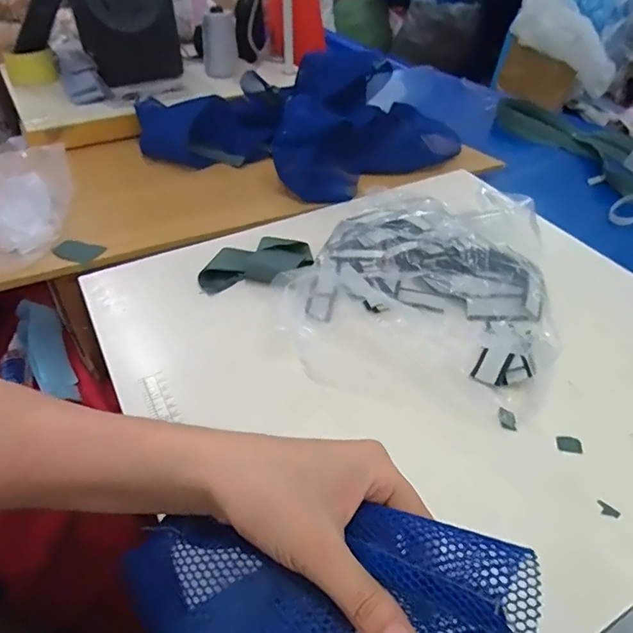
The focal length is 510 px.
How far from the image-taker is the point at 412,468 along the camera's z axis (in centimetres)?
40.5

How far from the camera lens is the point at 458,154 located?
0.789 metres

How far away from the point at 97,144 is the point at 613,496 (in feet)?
2.762

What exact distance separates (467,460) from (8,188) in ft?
2.019

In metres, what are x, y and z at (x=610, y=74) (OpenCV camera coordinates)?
(1.046, -0.860, 1.804)

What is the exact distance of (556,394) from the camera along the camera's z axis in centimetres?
41.9

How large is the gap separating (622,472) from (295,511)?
27.4 cm

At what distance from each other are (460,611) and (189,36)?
1221 mm

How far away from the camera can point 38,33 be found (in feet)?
2.900

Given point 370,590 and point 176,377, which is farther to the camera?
point 176,377

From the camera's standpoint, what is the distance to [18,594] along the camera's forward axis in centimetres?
54.5

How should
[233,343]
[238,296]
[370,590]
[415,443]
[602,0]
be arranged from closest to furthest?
1. [370,590]
2. [415,443]
3. [233,343]
4. [238,296]
5. [602,0]

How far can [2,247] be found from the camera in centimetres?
52.4

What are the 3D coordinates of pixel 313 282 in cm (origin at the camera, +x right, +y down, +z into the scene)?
(-0.3, -3.4, 50.5)

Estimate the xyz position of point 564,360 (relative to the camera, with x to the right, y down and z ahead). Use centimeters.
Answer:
(21.8, 3.9, 44.5)

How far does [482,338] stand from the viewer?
1.512ft

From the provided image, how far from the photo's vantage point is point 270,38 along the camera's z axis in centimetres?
104.5

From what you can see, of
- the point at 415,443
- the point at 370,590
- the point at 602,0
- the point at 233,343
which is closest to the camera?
the point at 370,590

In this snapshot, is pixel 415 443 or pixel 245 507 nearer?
pixel 245 507

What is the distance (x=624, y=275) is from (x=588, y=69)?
5.471ft

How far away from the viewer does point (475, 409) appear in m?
0.418

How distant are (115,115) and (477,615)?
2.935 ft

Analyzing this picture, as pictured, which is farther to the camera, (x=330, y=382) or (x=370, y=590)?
(x=330, y=382)
